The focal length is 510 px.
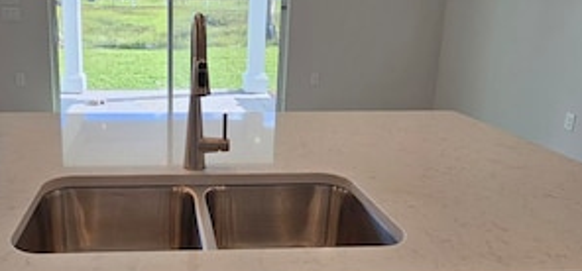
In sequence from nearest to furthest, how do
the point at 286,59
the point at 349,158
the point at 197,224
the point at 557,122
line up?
1. the point at 197,224
2. the point at 349,158
3. the point at 557,122
4. the point at 286,59

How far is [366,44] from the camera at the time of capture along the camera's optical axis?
5027 millimetres

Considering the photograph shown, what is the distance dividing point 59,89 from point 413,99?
3399 mm

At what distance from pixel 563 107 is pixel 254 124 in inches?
113

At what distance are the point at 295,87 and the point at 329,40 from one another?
531mm

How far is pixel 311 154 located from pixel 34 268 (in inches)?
31.2

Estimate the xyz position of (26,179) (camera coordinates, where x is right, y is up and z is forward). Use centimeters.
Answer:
(-58, -10, 103)

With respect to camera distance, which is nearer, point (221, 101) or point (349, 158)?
point (349, 158)

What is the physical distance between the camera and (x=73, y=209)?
1.09 metres

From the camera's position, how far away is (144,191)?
3.69ft

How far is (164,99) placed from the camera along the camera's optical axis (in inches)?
203

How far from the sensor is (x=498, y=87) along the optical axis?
4.46 m

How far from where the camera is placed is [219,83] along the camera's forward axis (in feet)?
18.4

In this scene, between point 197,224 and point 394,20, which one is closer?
point 197,224

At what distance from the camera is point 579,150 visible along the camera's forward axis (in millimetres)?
3750

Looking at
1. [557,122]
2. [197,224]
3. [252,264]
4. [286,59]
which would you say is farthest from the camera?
[286,59]

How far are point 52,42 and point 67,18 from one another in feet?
3.57

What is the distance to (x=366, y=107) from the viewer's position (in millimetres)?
5248

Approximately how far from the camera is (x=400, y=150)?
144cm

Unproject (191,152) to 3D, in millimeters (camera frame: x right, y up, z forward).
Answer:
(-234, -38, 1162)

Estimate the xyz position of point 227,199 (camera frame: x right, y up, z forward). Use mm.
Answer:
(-155, -146, 1183)

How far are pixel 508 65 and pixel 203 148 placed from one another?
3.70m

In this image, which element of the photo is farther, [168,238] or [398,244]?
[168,238]
